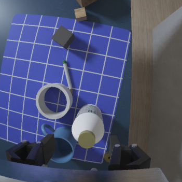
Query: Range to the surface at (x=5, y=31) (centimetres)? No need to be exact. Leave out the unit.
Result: 42
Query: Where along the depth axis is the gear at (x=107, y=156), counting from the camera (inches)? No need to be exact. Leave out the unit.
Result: 17
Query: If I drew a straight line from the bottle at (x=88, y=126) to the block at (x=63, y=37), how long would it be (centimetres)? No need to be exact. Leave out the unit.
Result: 23
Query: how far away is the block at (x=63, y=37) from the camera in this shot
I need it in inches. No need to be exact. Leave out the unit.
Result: 15
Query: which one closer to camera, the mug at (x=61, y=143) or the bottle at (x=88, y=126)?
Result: bottle
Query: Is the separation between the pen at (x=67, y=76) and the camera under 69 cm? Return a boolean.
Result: true
